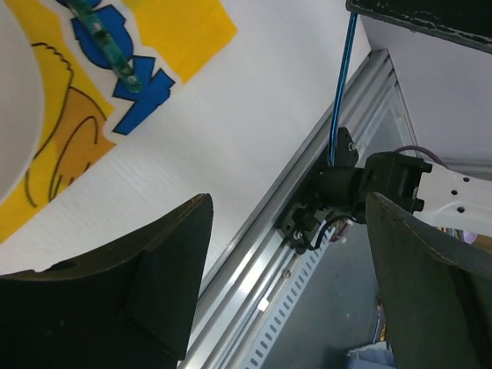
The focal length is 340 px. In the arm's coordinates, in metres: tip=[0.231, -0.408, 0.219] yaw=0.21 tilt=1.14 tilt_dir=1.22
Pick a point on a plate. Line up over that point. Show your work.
Plate: pixel (22, 97)
Where the gripper would land: (107, 183)
Offset right in the image ≈ -0.062 m
Offset up in the image ≈ 0.061 m
Image right, in the arm's axes = (cos(yaw), sin(yaw)) = (cos(0.21), sin(0.21)) = (0.978, 0.208)
Image up, in the arm's axes = (-sin(yaw), cos(yaw)) = (-0.208, 0.978)
Move = offset right × image right + offset up × image up = -0.062 × (0.978, 0.208) + 0.061 × (-0.208, 0.978) = (-0.073, 0.047) m
New position = tip + move = (0.231, -0.408) + (-0.073, 0.047) = (0.158, -0.361) m
Distance to move = √((-0.073)² + 0.047²) = 0.087 m
Already lined up (within 0.02 m)? 0.087 ≥ 0.02, so no
